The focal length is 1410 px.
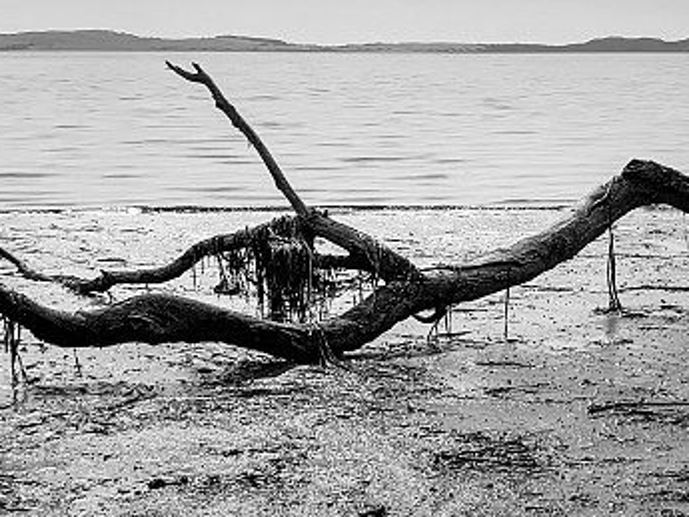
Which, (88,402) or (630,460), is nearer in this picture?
(630,460)

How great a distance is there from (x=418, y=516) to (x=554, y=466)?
0.80 meters

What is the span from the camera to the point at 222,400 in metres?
6.43

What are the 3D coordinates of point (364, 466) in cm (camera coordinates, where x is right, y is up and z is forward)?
(8, -78, 529)

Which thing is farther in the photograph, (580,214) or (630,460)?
(580,214)

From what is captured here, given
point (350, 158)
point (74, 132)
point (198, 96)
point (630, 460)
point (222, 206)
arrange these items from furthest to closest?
1. point (198, 96)
2. point (74, 132)
3. point (350, 158)
4. point (222, 206)
5. point (630, 460)

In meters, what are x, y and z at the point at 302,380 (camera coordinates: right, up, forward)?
(-0.20, -0.59, 6.82)

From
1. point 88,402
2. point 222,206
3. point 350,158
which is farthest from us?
point 350,158

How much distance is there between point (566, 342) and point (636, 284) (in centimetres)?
236

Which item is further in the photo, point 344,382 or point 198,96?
point 198,96

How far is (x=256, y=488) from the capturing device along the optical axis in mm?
5007

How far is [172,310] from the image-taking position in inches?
267

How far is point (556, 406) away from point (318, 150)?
20137mm

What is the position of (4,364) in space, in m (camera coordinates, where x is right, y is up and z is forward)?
(-1.72, -0.54, 7.23)

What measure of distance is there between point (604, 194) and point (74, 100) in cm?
4438

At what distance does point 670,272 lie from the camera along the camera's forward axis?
1052 cm

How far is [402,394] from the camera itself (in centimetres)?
651

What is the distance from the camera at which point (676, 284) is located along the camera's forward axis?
9905 millimetres

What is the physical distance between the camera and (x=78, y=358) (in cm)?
742

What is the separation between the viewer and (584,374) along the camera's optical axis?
688 cm

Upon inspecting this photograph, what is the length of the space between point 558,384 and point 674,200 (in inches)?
93.9

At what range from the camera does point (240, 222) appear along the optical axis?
14.0 metres

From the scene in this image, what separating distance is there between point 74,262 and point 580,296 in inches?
154
